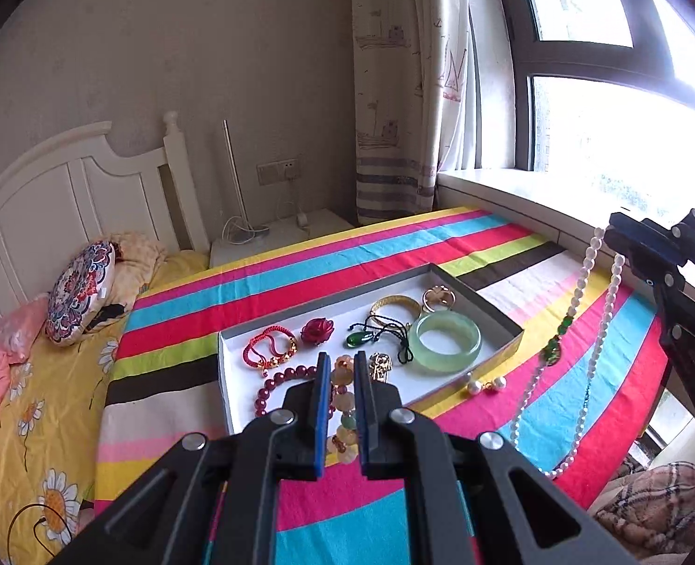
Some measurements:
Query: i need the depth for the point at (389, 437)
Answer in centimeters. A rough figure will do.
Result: 7 cm
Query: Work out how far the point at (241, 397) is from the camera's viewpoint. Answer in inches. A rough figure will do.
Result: 10 in
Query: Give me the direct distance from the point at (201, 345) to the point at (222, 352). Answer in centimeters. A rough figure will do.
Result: 7 cm
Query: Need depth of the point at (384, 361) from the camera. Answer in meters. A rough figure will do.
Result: 0.28 m
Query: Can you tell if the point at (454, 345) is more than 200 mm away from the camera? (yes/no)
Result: Yes
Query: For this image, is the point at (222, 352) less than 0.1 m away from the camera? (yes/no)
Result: No
